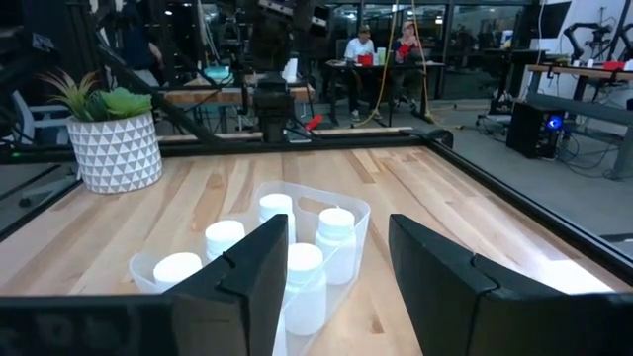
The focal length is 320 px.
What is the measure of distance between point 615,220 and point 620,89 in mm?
1603

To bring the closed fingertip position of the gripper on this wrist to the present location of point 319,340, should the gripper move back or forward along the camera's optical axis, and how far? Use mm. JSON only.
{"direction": "forward", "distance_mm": 167}

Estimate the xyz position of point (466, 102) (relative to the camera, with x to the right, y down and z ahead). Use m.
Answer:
(2.292, -1.158, 4.842)

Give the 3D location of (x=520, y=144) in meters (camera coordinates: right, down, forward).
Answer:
(1.997, -0.329, 3.093)

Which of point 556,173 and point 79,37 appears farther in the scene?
point 556,173

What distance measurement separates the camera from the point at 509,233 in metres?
0.427

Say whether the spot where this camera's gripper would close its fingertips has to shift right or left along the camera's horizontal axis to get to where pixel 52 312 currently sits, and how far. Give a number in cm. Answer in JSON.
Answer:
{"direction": "left", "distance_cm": 3.8}

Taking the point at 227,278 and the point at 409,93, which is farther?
the point at 409,93

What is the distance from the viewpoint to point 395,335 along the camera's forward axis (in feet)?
0.917

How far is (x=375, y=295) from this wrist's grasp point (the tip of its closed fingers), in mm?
243

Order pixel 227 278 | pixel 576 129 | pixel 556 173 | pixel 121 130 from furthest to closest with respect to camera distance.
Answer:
1. pixel 576 129
2. pixel 556 173
3. pixel 121 130
4. pixel 227 278

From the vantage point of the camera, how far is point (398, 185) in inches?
22.69

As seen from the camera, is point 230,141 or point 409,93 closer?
point 230,141

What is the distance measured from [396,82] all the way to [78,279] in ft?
12.808

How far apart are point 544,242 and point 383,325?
26.5 centimetres

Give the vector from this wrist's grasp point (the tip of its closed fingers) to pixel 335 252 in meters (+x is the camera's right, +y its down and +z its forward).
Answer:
(0.007, 0.043, 0.158)

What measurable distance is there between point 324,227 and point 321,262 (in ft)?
0.200

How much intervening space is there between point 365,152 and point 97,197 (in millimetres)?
534

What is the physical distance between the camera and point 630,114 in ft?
7.771

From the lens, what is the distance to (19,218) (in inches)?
18.39

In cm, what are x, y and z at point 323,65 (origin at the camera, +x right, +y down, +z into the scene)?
(10.7, -136.1, 386.2)

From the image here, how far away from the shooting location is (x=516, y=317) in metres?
0.050

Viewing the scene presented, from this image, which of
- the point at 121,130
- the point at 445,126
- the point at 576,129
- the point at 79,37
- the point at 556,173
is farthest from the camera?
the point at 445,126

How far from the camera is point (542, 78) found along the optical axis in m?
3.329

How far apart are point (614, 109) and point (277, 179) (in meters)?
3.103

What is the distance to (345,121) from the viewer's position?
395.3 centimetres

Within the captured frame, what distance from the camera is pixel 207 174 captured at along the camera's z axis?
62.9 centimetres
